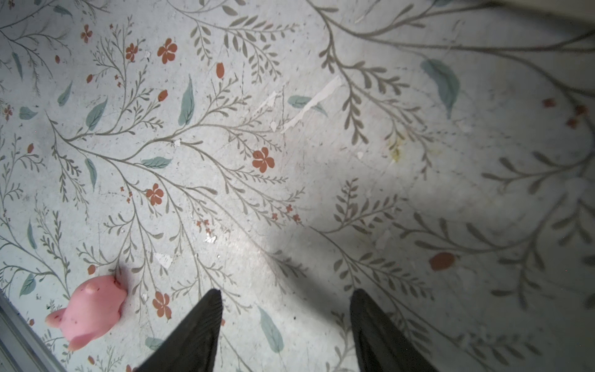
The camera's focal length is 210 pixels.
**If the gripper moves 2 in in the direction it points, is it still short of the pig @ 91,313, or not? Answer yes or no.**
No

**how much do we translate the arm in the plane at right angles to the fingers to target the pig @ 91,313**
5.2 in left / 2.0 in down

